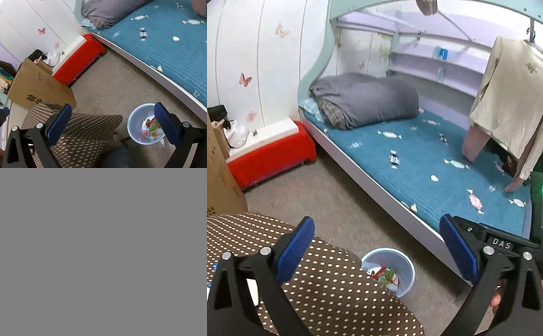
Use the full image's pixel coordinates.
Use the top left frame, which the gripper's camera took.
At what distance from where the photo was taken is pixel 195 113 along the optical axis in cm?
34.3

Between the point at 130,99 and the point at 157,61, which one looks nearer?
the point at 157,61

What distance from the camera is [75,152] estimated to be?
184 mm

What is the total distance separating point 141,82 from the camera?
943 mm

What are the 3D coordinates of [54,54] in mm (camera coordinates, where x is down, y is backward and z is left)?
(-422, -1363, 746)

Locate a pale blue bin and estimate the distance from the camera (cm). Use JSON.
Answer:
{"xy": [135, 122], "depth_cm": 64.0}

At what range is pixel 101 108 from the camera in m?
1.065

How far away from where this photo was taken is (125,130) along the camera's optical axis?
0.816 metres

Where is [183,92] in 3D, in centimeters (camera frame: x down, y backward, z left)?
(4.4, -34.8, -34.5)

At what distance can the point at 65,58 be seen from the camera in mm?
1295

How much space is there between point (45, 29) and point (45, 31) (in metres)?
0.021

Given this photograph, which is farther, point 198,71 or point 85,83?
point 85,83

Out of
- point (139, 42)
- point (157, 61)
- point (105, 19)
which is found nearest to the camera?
point (157, 61)

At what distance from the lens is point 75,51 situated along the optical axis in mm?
1274

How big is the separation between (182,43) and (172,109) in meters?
0.511

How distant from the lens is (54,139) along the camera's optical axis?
71 mm

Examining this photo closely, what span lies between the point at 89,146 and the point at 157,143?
0.667 m

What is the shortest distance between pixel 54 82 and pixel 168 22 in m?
1.357
